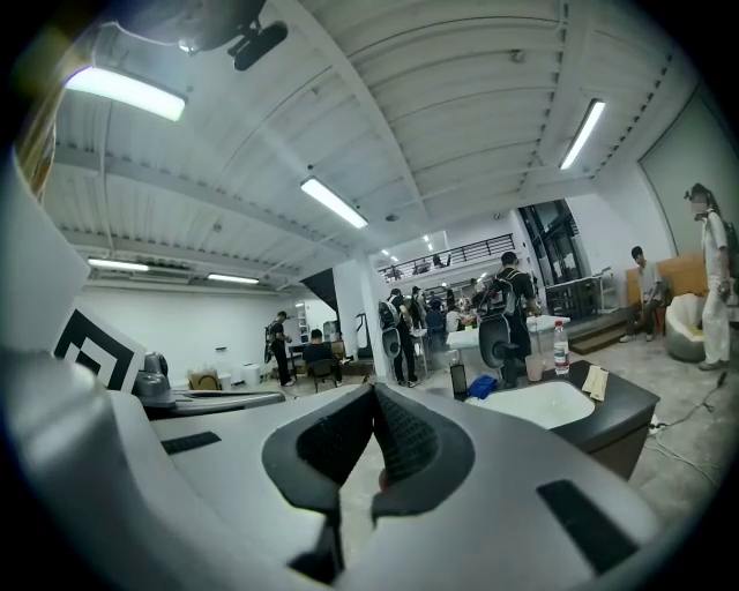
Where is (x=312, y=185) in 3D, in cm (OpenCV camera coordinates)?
(-64.7, -121.0, 160.6)

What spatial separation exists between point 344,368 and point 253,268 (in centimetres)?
318.6

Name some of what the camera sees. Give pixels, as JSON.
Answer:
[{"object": "bottle", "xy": [559, 345]}]

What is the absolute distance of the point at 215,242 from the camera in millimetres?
2476

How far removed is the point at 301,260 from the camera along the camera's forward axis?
164.23 inches

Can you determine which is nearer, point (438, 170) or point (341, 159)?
point (341, 159)

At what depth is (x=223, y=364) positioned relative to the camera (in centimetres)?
369.7

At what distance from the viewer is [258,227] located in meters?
2.495

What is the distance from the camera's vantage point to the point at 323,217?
106.65 inches

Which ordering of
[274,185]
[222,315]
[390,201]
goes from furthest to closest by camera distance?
1. [222,315]
2. [390,201]
3. [274,185]

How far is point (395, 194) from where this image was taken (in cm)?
243.1

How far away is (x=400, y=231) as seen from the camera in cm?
344.1

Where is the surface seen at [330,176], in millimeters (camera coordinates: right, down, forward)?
(-528, -1533, 1877)

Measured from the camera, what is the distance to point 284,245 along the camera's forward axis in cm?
326.8

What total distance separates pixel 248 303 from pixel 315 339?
10.617 ft

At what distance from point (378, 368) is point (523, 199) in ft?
14.736

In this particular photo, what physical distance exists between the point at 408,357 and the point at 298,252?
2.983 meters

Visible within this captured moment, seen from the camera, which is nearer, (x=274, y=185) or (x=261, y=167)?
(x=261, y=167)
